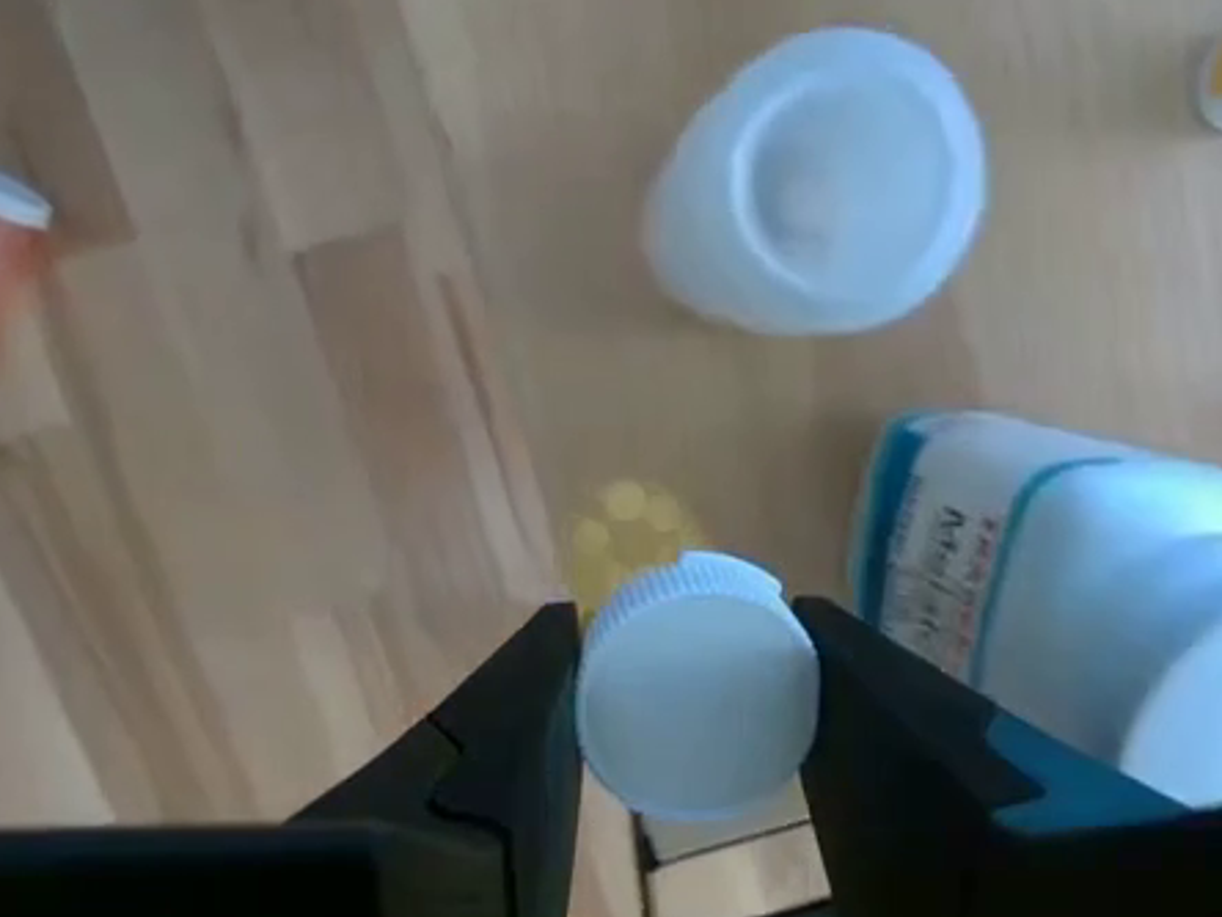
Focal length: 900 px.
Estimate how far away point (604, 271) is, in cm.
15.4
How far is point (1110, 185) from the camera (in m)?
0.156
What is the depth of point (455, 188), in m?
0.151
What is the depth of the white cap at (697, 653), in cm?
9.4
